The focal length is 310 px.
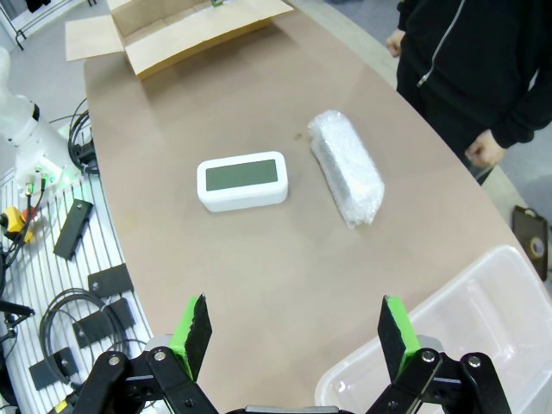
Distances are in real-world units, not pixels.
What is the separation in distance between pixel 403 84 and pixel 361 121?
0.855 ft

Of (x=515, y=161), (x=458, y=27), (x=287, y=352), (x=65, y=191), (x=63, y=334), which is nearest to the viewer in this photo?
(x=287, y=352)

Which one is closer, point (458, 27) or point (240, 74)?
point (458, 27)

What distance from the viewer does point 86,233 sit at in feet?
2.004

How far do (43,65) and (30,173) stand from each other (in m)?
2.230

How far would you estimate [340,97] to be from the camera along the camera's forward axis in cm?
50.7

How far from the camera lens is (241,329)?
0.378m

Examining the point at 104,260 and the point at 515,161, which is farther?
the point at 515,161

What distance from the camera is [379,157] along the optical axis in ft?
1.474

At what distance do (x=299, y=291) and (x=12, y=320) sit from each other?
24.61 inches

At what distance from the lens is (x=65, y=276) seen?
0.572 metres

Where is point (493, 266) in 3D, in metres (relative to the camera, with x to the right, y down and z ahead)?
(0.307, 0.068, 0.348)

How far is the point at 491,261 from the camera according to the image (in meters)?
0.338

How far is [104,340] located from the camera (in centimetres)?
50.4

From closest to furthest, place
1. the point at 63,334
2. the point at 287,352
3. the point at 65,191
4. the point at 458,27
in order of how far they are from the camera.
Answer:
the point at 287,352 < the point at 458,27 < the point at 63,334 < the point at 65,191

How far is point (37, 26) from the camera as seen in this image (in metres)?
2.397

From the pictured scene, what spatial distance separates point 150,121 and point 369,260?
1.484 feet

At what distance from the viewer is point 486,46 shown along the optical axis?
14.85 inches

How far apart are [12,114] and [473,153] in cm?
96.0

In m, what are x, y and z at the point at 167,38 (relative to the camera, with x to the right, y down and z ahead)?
(-0.183, -0.324, 0.487)

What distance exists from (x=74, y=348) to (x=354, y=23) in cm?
232.3

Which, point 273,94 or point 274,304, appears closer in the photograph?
point 274,304

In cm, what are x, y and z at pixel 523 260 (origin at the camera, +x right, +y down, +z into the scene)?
(33.6, 5.7, 31.5)
